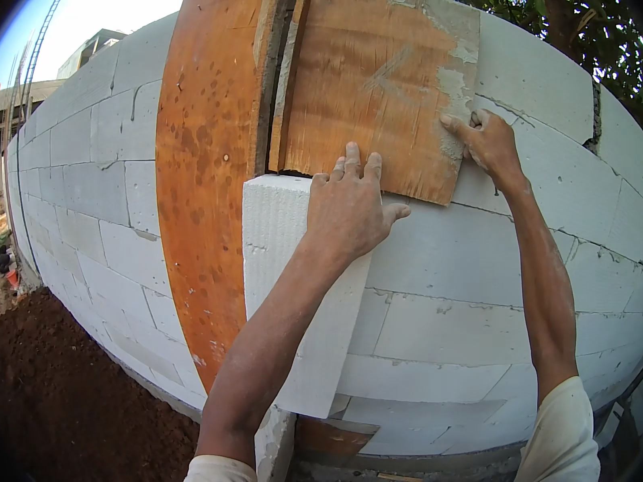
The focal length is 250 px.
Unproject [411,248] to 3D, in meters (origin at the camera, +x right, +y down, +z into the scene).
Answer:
(0.166, 0.013, 0.438)

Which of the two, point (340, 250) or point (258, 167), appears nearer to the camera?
point (340, 250)

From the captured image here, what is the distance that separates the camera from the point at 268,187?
33.9cm

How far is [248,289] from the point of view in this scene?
1.363ft

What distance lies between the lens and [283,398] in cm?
55.0

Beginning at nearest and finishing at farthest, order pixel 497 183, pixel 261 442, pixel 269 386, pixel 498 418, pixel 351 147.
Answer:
pixel 269 386 < pixel 497 183 < pixel 351 147 < pixel 261 442 < pixel 498 418

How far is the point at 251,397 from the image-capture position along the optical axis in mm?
220

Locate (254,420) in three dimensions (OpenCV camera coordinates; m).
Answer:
(-0.081, 0.211, 0.228)

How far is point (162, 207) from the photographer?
19.94 inches

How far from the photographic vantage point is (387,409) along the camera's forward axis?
0.640m

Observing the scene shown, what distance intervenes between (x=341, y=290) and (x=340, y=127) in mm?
258

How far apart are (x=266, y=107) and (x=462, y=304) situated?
0.542 meters

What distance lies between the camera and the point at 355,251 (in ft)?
0.878

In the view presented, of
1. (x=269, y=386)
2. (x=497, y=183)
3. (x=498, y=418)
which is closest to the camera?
(x=269, y=386)

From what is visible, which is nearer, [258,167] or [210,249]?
[258,167]

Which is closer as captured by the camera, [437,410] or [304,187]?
[304,187]

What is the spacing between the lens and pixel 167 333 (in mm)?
734

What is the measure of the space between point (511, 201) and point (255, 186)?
0.360 m

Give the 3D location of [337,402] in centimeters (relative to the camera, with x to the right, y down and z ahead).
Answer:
(5.0, 53.3, 68.8)

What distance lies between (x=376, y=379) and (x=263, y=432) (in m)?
0.344

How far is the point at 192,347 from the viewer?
703mm

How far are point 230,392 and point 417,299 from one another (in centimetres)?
39.7

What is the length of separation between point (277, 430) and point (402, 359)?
0.382m
